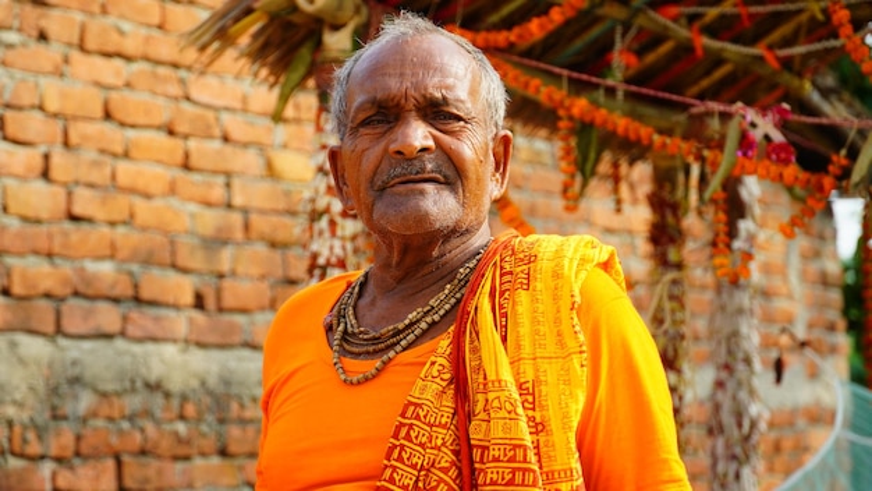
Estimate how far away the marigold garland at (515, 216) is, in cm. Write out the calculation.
Edges: (498, 198), (526, 236)
Physical size ≈ 12.2 cm
Size in pixels = sqrt((526 - 498)^2 + (236 - 198)^2) = 47 px
Focal length ≈ 1210 px
Depth = focal length * physical size / size in pixels = 1210 * 12.2 / 47 = 314.1 cm
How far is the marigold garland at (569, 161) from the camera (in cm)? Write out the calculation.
Edges: (564, 112), (569, 212)
Physical size ≈ 27.3 cm
Size in pixels = sqrt((569 - 564)^2 + (212 - 112)^2) = 100 px
Depth = focal length * physical size / size in pixels = 1210 * 27.3 / 100 = 330.3 cm
